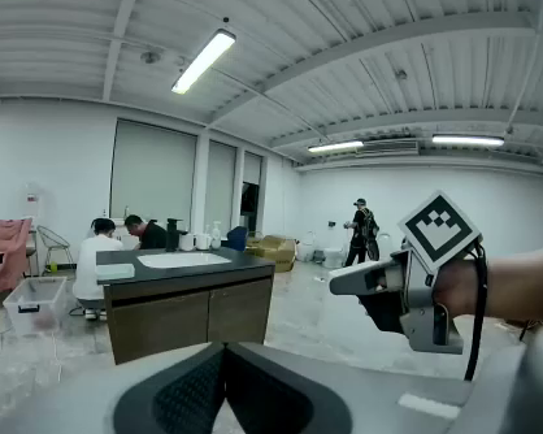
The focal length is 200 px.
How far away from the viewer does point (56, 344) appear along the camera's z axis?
640 millimetres

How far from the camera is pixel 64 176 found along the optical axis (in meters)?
1.904

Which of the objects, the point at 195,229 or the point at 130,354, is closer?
the point at 130,354

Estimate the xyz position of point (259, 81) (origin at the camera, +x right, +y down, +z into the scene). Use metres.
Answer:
(-0.097, -1.970, 2.652)

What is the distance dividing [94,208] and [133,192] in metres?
0.723

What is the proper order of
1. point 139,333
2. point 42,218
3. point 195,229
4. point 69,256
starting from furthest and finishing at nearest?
point 195,229 → point 69,256 → point 42,218 → point 139,333

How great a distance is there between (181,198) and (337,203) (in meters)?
3.843

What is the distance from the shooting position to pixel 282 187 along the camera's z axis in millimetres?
5505

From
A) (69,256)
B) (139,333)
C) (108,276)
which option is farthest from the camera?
(69,256)

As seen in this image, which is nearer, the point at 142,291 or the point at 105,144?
the point at 142,291

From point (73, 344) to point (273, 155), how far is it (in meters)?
5.318

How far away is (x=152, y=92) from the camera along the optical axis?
2572 mm

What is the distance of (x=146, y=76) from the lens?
7.045 ft

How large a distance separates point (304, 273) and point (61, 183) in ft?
14.606

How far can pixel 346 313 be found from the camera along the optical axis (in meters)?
1.764

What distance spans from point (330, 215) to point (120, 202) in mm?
4865

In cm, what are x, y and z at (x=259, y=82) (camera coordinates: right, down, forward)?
(-9.9, -197.1, 268.5)

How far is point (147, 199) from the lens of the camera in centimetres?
304.0

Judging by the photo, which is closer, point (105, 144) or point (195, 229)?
point (105, 144)

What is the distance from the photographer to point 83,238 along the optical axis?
6.958 feet

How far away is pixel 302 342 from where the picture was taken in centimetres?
147.7

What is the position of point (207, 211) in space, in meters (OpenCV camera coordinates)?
(-1.349, -0.148, 4.025)

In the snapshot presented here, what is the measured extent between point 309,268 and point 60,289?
4177mm
